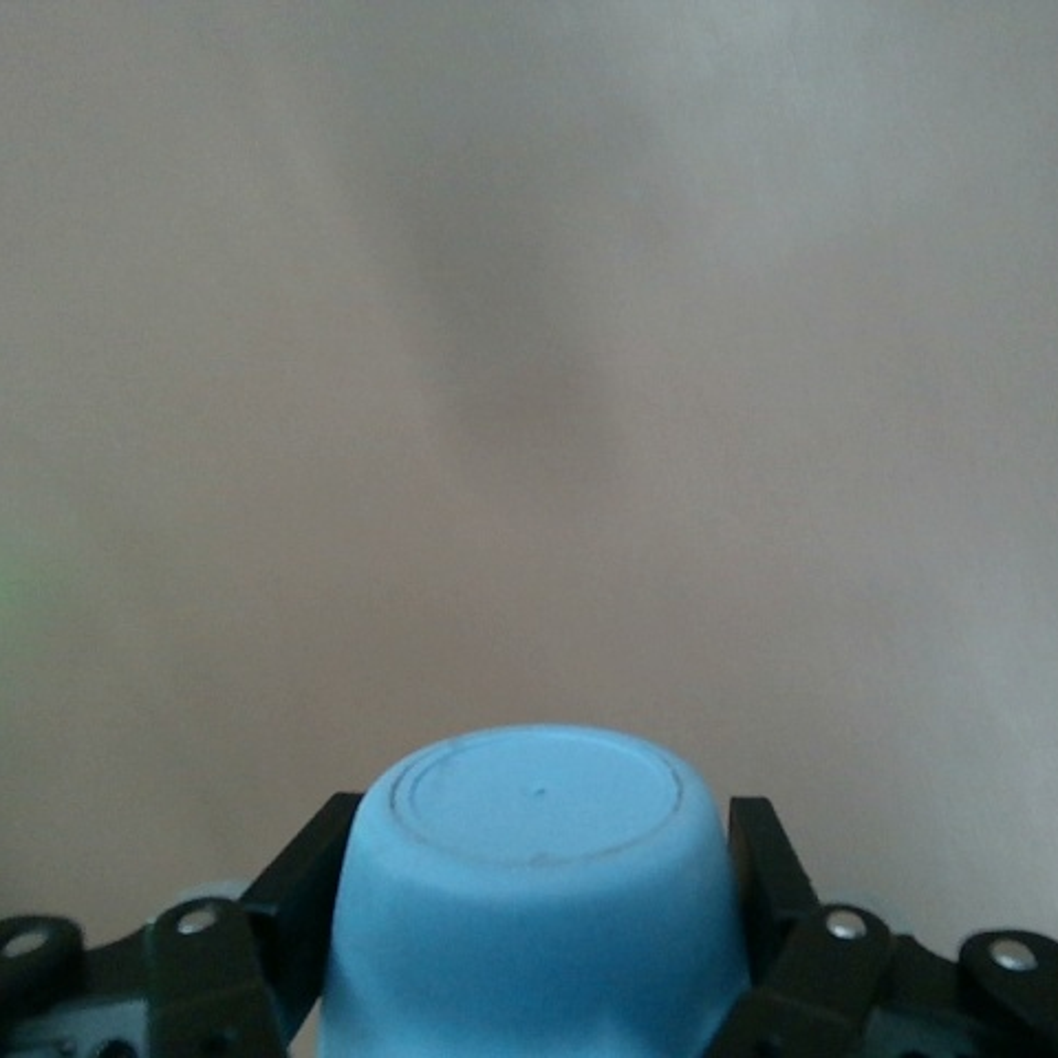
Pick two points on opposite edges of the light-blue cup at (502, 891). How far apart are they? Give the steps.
Real size ≈ 5.8 cm
Endpoints: (340, 891), (735, 891)
Size in the image = 735 − 340 = 395 px
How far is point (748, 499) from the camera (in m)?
0.409
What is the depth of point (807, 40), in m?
0.365
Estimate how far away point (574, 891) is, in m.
0.107
